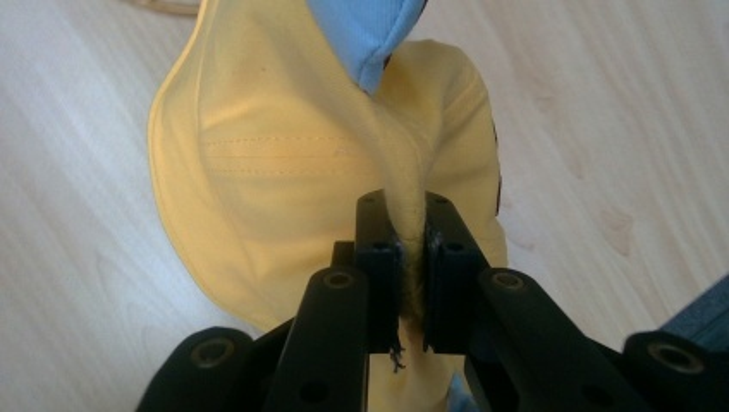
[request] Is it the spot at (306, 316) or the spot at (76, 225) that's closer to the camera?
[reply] spot at (306, 316)
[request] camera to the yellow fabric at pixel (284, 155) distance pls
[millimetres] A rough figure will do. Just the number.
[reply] 128
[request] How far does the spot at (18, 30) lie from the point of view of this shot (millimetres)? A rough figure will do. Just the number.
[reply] 193
